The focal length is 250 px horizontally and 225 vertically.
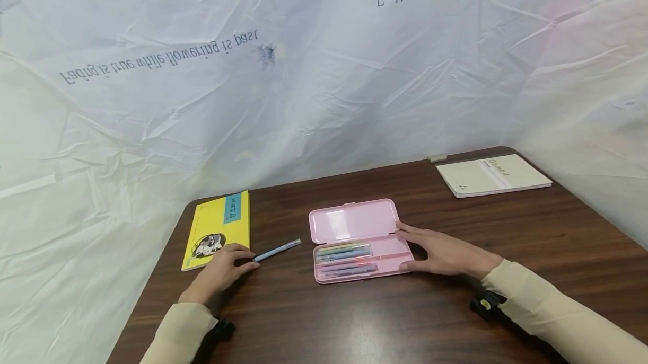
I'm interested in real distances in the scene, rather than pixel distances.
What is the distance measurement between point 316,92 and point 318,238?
1.200 ft

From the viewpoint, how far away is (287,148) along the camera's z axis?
663mm

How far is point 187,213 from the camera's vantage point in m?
0.74

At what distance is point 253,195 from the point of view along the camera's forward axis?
0.76 meters

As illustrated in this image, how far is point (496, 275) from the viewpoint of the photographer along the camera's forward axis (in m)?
0.36

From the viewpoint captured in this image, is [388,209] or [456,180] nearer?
[388,209]

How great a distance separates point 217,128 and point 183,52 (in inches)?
7.47

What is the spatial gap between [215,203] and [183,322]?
0.40 metres

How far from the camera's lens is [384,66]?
0.50m

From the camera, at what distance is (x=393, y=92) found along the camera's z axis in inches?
21.97

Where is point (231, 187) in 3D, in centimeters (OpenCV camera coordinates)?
(-28.8, 1.7, 76.0)

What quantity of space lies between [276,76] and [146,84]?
259 mm

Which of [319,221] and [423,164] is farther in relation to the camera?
[423,164]

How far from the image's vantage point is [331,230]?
21.84 inches

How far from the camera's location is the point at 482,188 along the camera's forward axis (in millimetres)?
594

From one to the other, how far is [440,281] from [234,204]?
1.847 ft

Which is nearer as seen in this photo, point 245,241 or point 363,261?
point 363,261

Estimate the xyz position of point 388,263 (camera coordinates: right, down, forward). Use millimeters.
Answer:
(128, 181, 494)

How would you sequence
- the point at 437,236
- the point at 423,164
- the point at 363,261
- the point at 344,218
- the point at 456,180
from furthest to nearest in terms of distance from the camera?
1. the point at 423,164
2. the point at 456,180
3. the point at 344,218
4. the point at 363,261
5. the point at 437,236

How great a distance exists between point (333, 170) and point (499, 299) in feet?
1.64

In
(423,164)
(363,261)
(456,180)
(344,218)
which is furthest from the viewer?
(423,164)

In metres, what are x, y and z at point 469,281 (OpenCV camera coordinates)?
(0.264, 0.201, 0.456)

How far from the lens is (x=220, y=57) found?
1.470 feet
